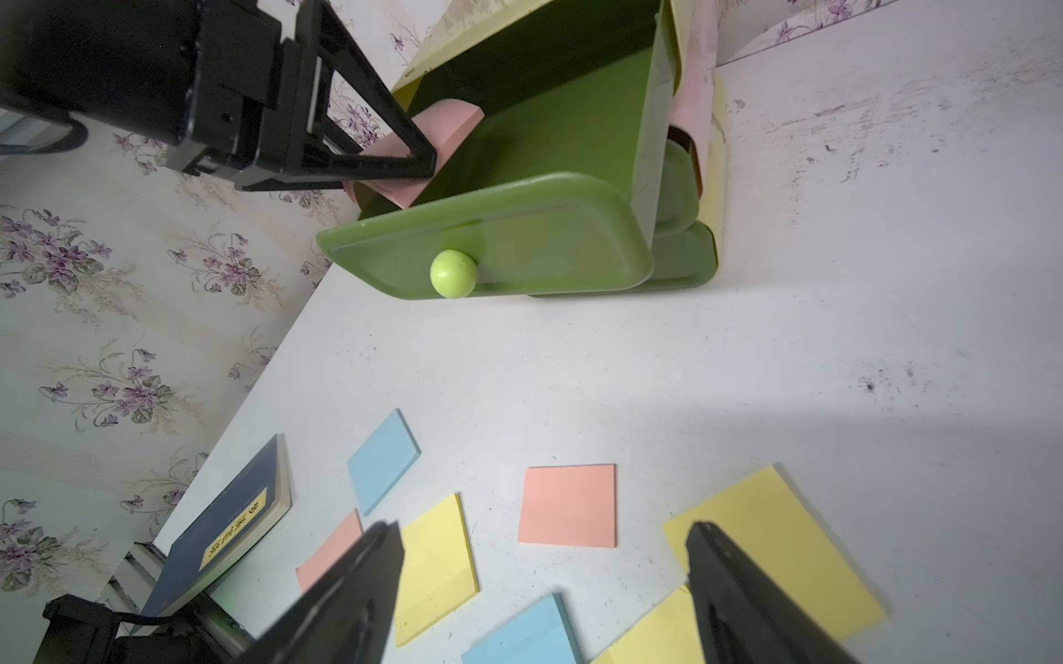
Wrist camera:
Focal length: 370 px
**If the pink sticky note at 570,494 tows the light blue sticky note at 389,452 behind it, which way is the pair heading in the image, right or left?
[a] left
[b] right**
b

**If a robot sorting these two by position mixed up its rule and ordered them right-to-left instead of left-to-right, which comes first, the pink sticky note at 570,494 or the light blue sticky note at 389,452?
[a] the pink sticky note
[b] the light blue sticky note**
a

